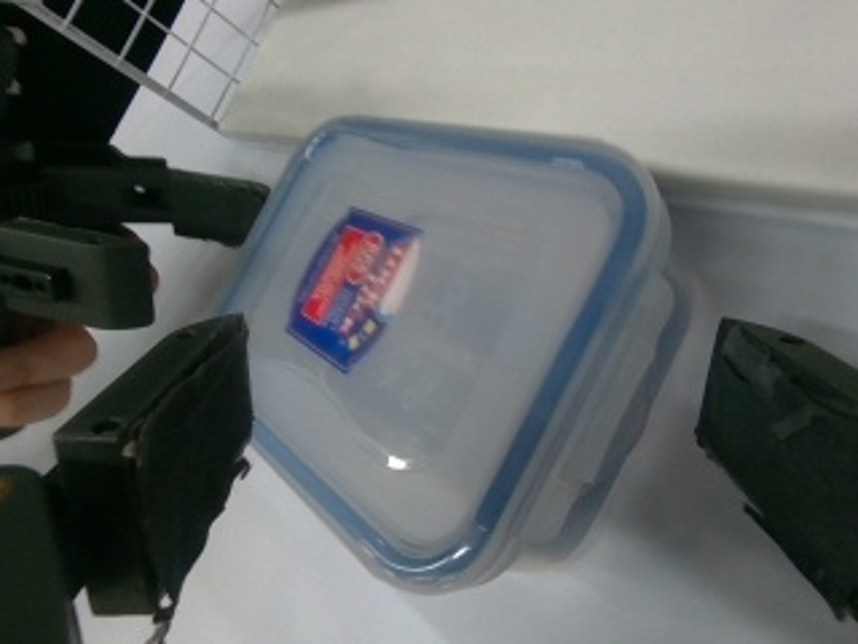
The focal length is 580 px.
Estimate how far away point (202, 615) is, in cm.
21.3
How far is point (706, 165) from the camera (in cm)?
13.5
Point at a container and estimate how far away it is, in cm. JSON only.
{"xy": [454, 334], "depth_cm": 11.6}
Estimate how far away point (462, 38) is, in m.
0.211
